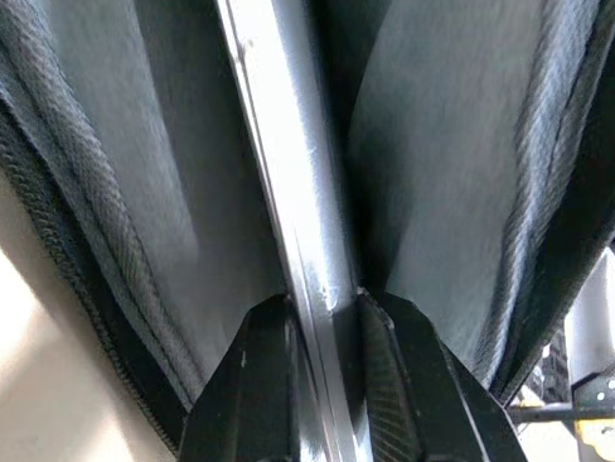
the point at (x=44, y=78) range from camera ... 6.4 cm
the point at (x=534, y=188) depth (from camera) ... 6.9 cm
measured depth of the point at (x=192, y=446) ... 6.1 cm
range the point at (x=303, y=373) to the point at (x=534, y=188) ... 4.9 cm
